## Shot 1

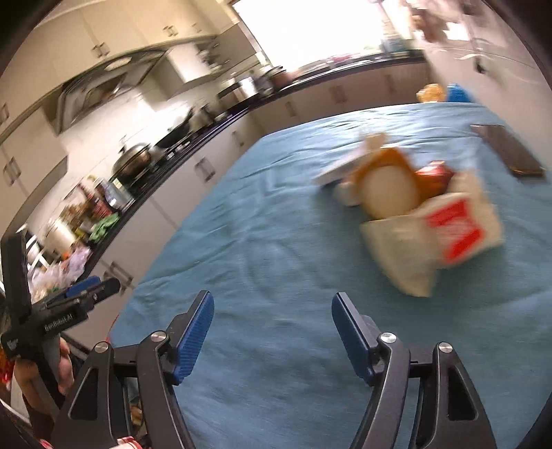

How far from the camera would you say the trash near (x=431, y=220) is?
Somewhere near 11.2 cm.
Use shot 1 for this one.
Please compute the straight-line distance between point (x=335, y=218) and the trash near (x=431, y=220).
It's about 12.4 cm.
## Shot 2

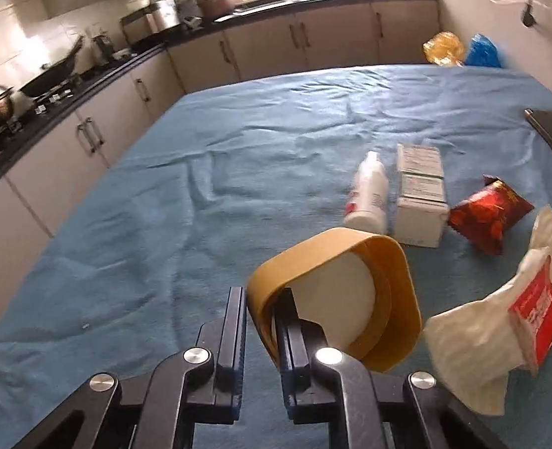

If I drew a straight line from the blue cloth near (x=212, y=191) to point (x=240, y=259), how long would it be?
It comes to 10.2 cm.
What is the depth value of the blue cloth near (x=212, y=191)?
Roughly 30.3 cm from the viewpoint.
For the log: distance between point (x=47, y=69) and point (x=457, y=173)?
About 142.3 cm, straight-line.
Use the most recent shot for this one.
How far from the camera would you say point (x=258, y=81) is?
I'd say 52.6 cm.
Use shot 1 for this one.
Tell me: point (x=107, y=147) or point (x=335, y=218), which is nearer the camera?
Pretty sure it's point (x=335, y=218).
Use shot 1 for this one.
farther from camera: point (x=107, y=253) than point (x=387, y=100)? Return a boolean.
false
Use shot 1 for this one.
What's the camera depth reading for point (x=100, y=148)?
Somewhere near 101.5 cm.
